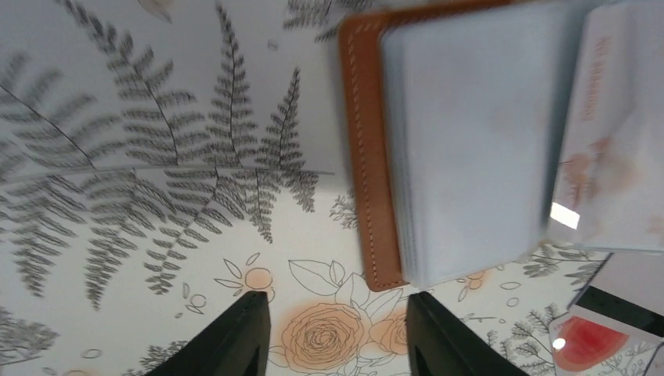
[request] i need the depth for point column 277, row 275
[reply] about 133 millimeters
[request] If you stretched a string from point column 243, row 34 straight to point column 52, row 74, how long would it be?
[reply] about 54 millimeters
[request] So how far away from us is point column 281, row 246 in this picture?
[reply] about 129 millimeters
[request] What is the depth value of point column 46, row 139?
[reply] about 99 millimeters
[request] Find the depth of point column 243, row 34.
[reply] about 100 millimeters
[request] How far away from the viewer does point column 52, row 74 sit?
[reply] about 94 millimeters
